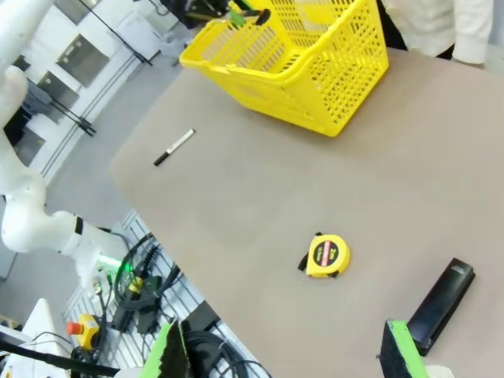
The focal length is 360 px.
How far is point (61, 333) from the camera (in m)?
1.017
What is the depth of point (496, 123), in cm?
46.9
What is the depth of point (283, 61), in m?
0.795
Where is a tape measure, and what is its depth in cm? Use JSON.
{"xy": [326, 255], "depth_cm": 50.1}
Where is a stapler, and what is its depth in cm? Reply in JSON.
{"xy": [442, 305], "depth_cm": 36.9}
